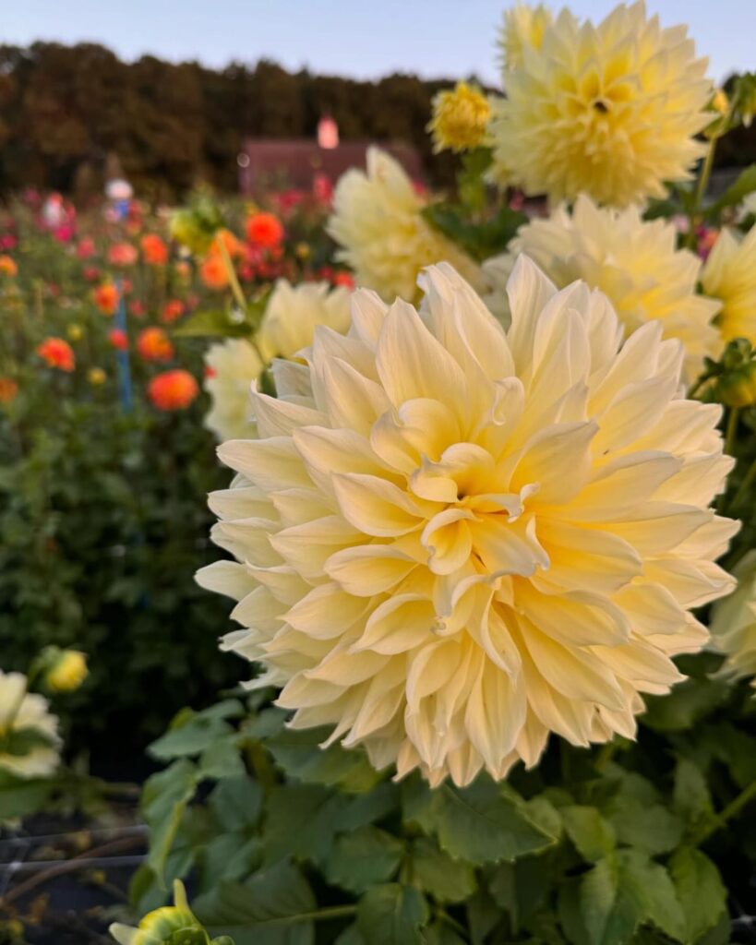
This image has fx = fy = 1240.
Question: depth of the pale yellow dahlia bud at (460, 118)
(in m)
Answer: ~0.842 m

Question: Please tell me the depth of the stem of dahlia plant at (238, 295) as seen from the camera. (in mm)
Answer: ~844 mm

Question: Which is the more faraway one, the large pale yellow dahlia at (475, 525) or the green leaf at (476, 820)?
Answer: the green leaf

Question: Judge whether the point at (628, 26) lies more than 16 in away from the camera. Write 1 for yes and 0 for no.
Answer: 1

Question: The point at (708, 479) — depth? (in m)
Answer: ~0.597 m

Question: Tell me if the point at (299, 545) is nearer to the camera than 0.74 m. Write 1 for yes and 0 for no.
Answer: 1

